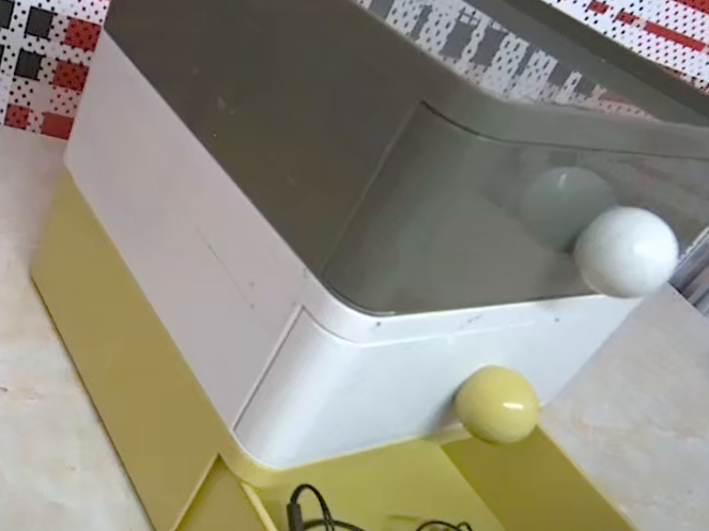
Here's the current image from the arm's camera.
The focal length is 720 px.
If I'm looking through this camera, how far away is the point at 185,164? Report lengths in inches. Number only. 11.2
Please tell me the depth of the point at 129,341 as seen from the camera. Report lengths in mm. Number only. 314
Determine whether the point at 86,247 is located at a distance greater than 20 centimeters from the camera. Yes
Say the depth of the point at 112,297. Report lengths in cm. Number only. 32.4
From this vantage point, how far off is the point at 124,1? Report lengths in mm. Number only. 311
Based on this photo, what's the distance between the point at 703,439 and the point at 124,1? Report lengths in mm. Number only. 535
